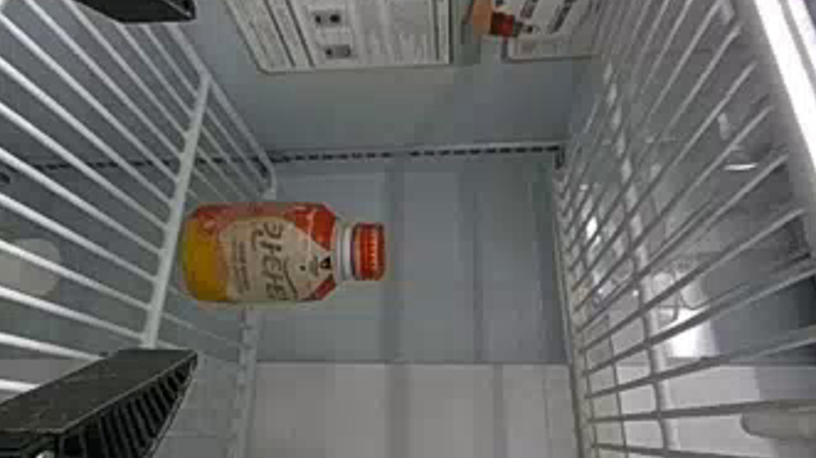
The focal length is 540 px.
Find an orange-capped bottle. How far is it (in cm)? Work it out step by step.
Location: (269, 254)
Endpoints: (178, 253), (383, 253)
Span in the image = 383 - 178 = 205 px
Actual span ≈ 13.1 cm
Depth = focal length × actual span / span in the image = 540 × 13.1 / 205 = 34.5 cm
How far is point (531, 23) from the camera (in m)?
0.339
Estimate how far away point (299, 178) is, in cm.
53.9
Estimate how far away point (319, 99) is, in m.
0.434
